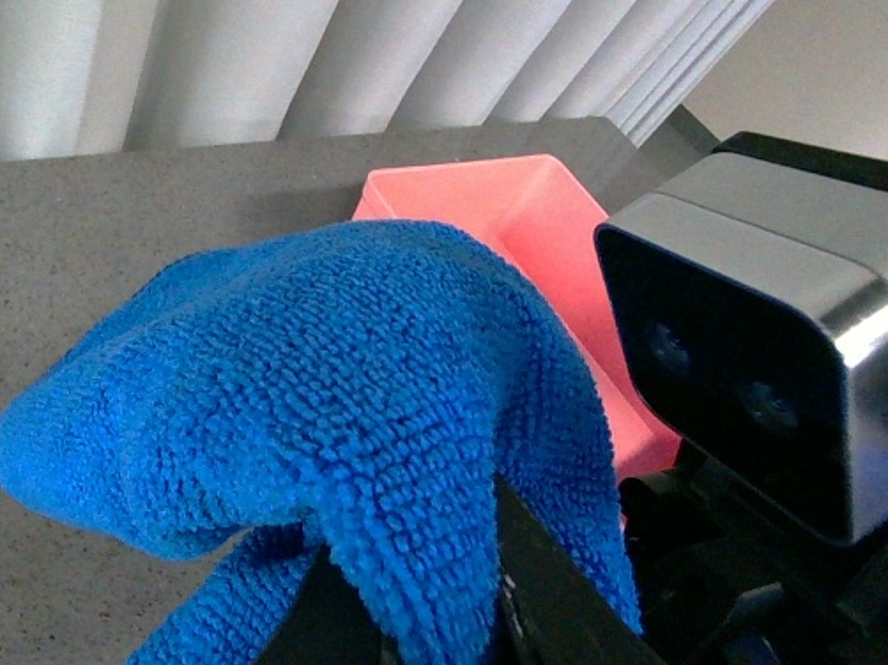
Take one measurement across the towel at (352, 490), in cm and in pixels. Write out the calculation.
Real size ≈ 7.4 cm
Edge pixels: (120, 541), (609, 434)
Apparent size = √((609 - 120)² + (541 - 434)²) = 501 px
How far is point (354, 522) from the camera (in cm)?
6.7
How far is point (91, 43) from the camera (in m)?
0.469
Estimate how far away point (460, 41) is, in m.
0.767
